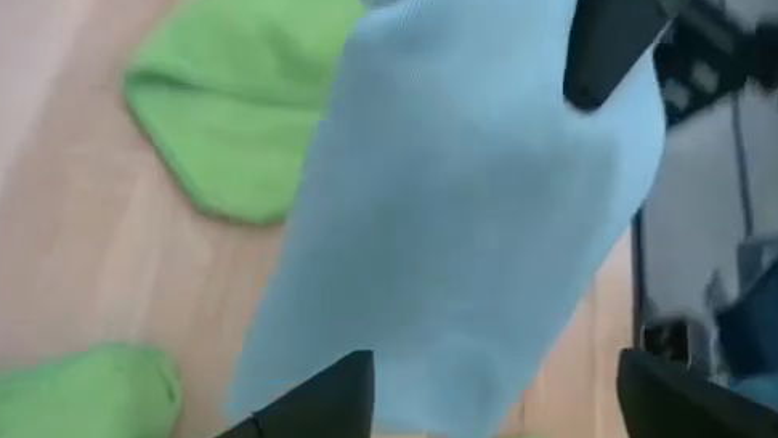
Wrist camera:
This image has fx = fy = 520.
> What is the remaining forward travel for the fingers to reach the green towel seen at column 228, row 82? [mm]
Something like 228 millimeters.
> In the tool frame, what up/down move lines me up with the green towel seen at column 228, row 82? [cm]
Go 6.4 centimeters up.
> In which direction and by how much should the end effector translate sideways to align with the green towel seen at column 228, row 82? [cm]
About 14.2 centimeters left.
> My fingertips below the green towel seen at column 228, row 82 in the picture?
Yes.
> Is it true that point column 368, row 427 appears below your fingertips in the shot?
Yes.
